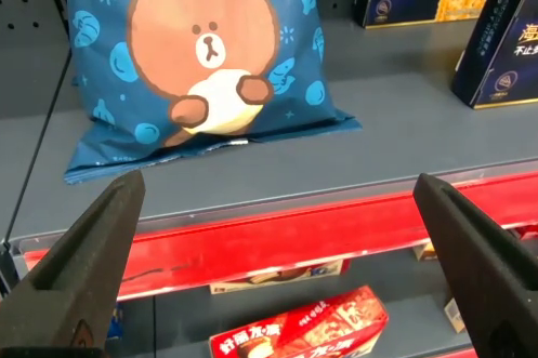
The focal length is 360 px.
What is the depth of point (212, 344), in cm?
49.2
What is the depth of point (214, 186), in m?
0.24
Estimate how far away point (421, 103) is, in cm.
31.8
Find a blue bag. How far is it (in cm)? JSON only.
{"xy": [199, 79], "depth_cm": 22.1}
